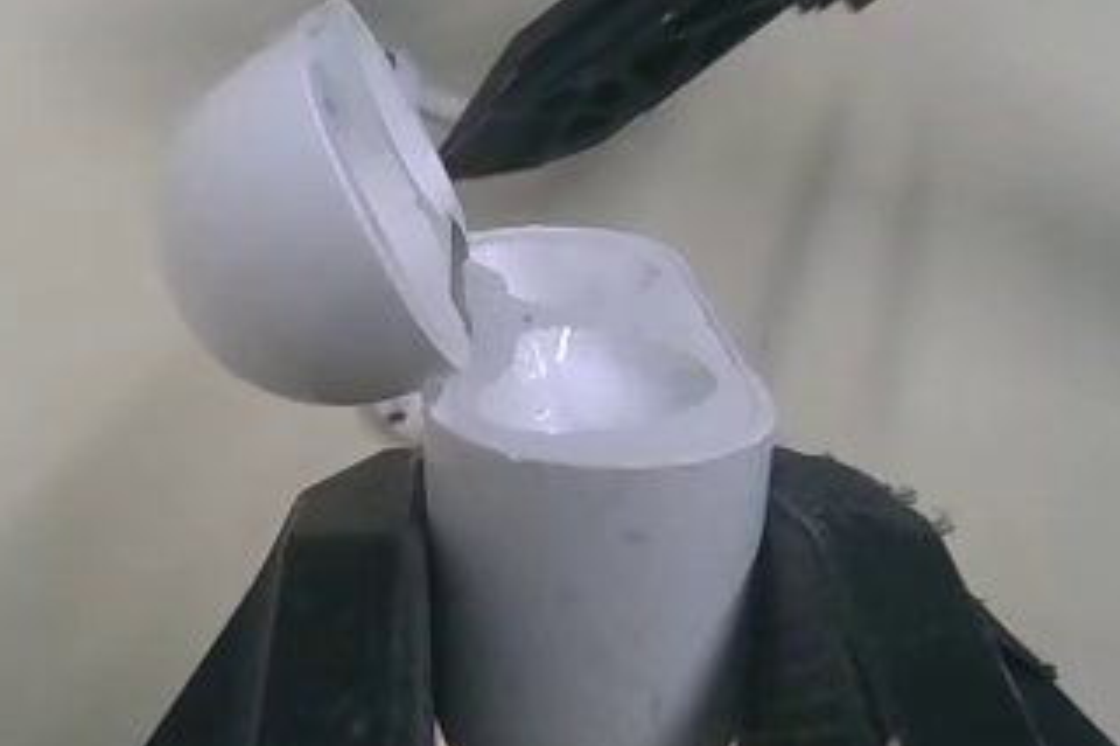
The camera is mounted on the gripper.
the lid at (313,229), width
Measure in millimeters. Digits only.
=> 18
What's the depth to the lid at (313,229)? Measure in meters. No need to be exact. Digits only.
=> 0.08
